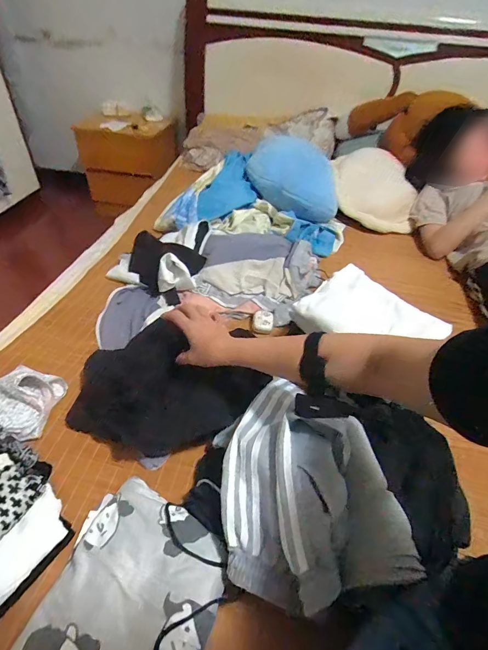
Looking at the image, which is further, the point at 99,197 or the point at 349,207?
the point at 99,197

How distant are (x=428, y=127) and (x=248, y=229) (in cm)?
83.5

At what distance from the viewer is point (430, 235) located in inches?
46.34

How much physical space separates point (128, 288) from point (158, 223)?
1.246 feet

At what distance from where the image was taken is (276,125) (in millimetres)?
1684

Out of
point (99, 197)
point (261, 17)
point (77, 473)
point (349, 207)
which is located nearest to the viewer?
point (77, 473)

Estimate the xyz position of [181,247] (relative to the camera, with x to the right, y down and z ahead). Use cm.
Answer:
(-16.2, -20.0, 91.8)

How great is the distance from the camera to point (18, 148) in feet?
7.06

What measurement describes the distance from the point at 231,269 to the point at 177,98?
5.939 feet

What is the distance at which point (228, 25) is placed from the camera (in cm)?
185.1

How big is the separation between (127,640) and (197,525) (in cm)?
14.1

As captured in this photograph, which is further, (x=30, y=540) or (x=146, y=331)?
(x=146, y=331)

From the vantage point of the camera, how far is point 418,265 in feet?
3.90

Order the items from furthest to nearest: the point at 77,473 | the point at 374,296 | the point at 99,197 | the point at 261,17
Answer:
the point at 99,197
the point at 261,17
the point at 374,296
the point at 77,473

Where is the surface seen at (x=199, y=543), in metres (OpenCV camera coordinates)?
(-0.061, 0.299, 0.483)

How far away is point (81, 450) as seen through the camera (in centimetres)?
61.5

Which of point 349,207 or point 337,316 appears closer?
point 337,316

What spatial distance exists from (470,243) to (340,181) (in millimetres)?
477

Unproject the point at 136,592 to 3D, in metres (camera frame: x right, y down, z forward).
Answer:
(-0.135, 0.336, 0.444)

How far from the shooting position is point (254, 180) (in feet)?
3.96

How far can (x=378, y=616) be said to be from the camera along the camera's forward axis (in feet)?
1.23

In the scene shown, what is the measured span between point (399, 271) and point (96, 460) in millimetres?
1025

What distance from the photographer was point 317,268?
107.0 cm
